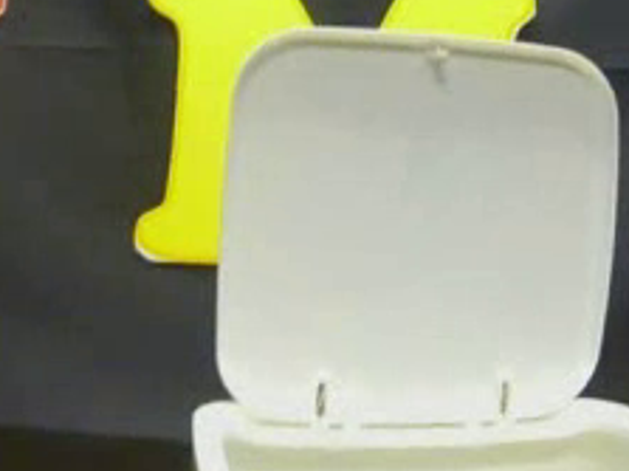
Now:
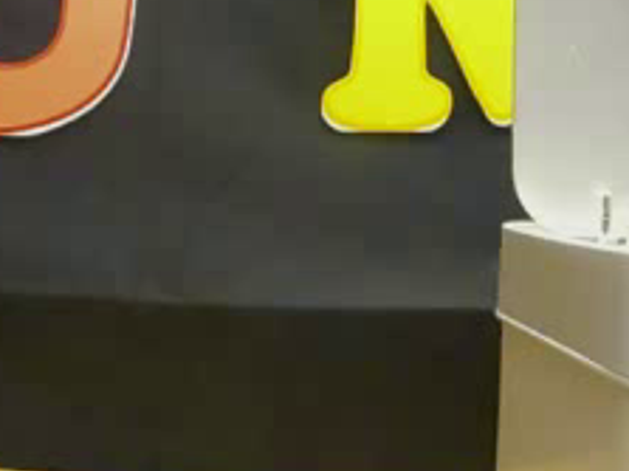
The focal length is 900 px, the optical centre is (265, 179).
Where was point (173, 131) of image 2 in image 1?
out of view
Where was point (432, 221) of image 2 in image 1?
hidden
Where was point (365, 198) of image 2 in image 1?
[173, 328]
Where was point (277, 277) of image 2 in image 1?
[77, 401]
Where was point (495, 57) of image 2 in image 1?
hidden
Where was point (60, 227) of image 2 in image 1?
out of view
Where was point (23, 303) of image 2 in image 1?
out of view
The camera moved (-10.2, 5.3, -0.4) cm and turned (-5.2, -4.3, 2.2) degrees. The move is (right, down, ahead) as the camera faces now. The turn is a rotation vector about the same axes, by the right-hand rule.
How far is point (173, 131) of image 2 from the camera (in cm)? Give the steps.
Match in image 1: out of view, so can't triangulate
Depth ≈ 74.8 cm
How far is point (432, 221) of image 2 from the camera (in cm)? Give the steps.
Match in image 1: hidden, so can't triangulate
Depth ≈ 72.6 cm
